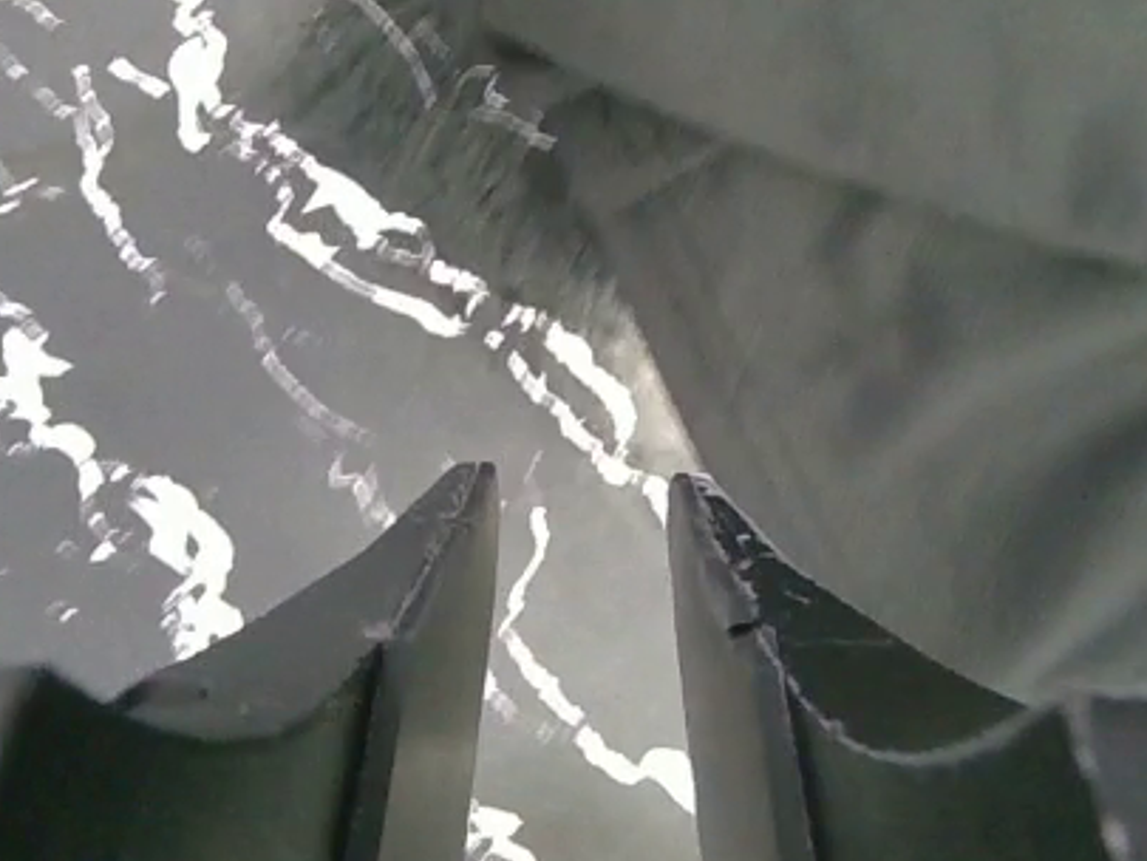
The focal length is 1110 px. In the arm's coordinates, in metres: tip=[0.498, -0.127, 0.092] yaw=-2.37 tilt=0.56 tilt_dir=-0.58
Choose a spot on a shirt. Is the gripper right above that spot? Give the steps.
Shirt: at (1046, 94)
Going straight down, the gripper lands at: (637, 334)
Offset right in the picture: about 0.071 m
Offset up in the picture: about 0.049 m
Picture right, in the arm's axes = (cos(yaw), sin(yaw)) = (cos(-2.37), sin(-2.37)) = (-0.717, -0.697)
Picture up, in the arm's axes = (-sin(yaw), cos(yaw)) = (0.697, -0.717)
Move = offset right * picture right + offset up * picture up = 0.071 * (-0.717, -0.697) + 0.049 * (0.697, -0.717) = (-0.017, -0.085) m
Target = tip + move = (0.498, -0.127) + (-0.017, -0.085) = (0.481, -0.212) m
Length of the move = sqrt((-0.017)^2 + (-0.085)^2) = 0.087 m
Lined up (within 0.02 m)? 0.087 >= 0.02, so no
